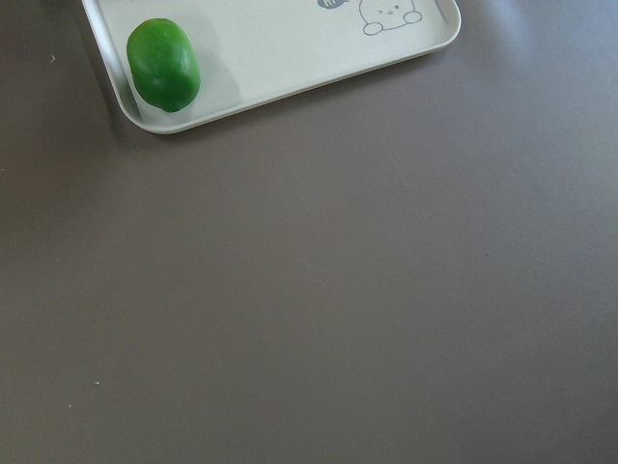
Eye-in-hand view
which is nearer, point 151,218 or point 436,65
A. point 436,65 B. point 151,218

B. point 151,218

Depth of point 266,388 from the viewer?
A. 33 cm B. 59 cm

A. 33 cm

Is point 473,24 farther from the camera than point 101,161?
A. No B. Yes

B. Yes

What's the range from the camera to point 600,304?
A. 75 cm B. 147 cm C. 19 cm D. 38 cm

D. 38 cm

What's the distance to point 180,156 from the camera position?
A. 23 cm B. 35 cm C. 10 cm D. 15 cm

B. 35 cm

